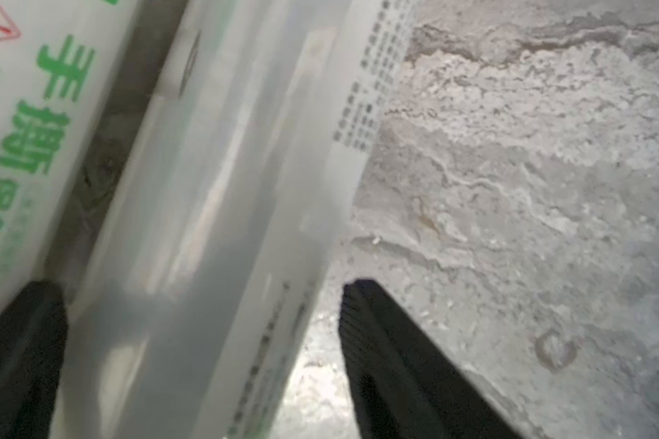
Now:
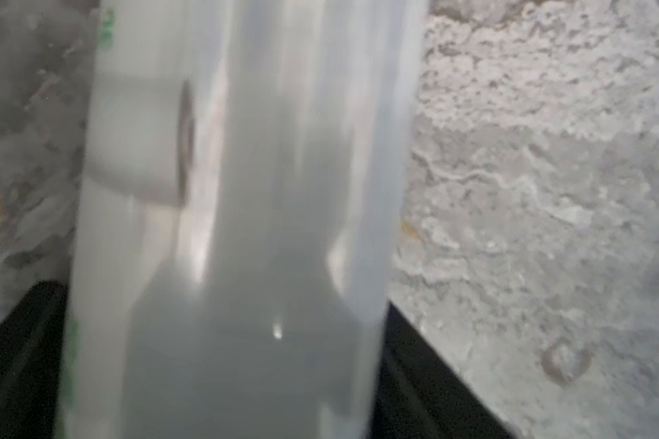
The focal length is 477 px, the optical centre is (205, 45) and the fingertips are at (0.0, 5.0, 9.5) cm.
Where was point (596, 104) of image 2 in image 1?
[580, 135]
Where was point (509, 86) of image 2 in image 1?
[509, 114]
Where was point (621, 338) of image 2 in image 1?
[603, 336]
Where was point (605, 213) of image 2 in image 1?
[588, 226]
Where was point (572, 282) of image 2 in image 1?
[560, 282]
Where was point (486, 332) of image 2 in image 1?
[488, 315]
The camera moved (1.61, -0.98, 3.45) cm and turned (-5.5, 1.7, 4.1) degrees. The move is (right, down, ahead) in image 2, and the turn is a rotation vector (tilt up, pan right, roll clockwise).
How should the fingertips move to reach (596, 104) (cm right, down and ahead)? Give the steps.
In image 1: (580, 135)
Lens distortion: small
Without the rotation = (580, 135) rotated by (5.5, -1.7, -4.1) degrees = (558, 61)
Disparity in y = 61 - 104 = -43 px
Pixels from centre = 61 - 45 = 16 px
Depth = (focal length × move down - pixels from centre × move ahead) / disparity = (477 × (-0.98) - 16 × 3.45) / (-43) = (-467.46 - 55.2) / (-43) = -522.66 / (-43) = 12.2 cm
Right of the camera = (x - centre x) × depth / focal length = (596 - 205) × 12.2 / 477 = 10.0 cm
Down from the camera = (y - centre y) × depth / focal length = (104 - 45) × 12.2 / 477 = 1.5 cm
Offset = (right, down, depth) - fingertips = (10.0, 1.5, 12.2) - (0.0, 5.0, 9.5) = (10.0, -3.5, 2.7) cm
Between the fingers? no
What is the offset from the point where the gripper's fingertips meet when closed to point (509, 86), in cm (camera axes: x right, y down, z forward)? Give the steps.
In image 1: (509, 114)
Lens distortion: small
Without the rotation = (509, 114) rotated by (5.5, -1.7, -4.1) degrees = (490, 46)
Disparity in y = 46 - 86 = -40 px
Pixels from centre = 46 - 45 = 1 px
Depth = (focal length × move down - pixels from centre × move ahead) / disparity = (477 × (-0.98) - 1 × 3.45) / (-40) = (-467.46 - 3.45) / (-40) = -470.91 / (-40) = 11.8 cm
Right of the camera = (x - centre x) × depth / focal length = (509 - 205) × 11.8 / 477 = 7.5 cm
Down from the camera = (y - centre y) × depth / focal length = (86 - 45) × 11.8 / 477 = 1.0 cm
Offset = (right, down, depth) - fingertips = (7.5, 1.0, 11.8) - (0.0, 5.0, 9.5) = (7.5, -4.0, 2.3) cm
Between the fingers? no
